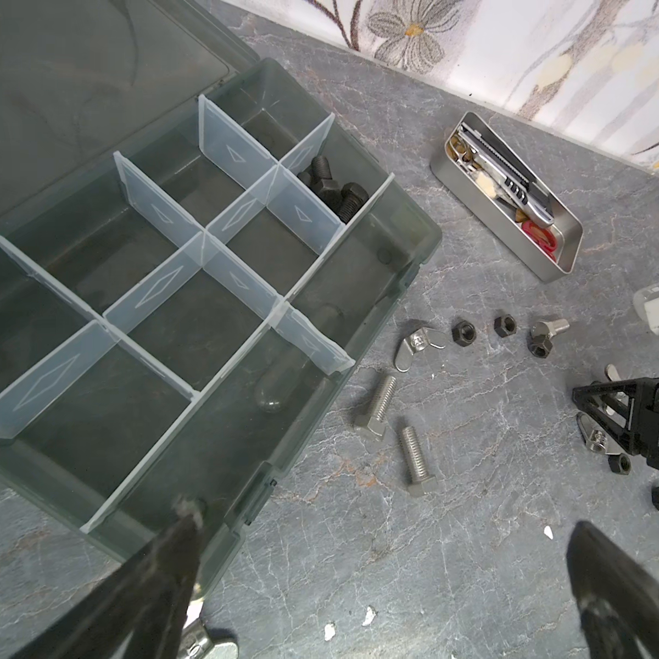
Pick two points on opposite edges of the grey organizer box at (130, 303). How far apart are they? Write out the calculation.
Actual size ≈ 30.7 cm
Edge pixels: (10, 484), (285, 72)
Size in the image = √((285 − 10)² + (484 − 72)²) = 495 px
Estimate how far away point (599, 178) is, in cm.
56.6
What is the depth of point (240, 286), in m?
0.259
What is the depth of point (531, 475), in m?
0.361
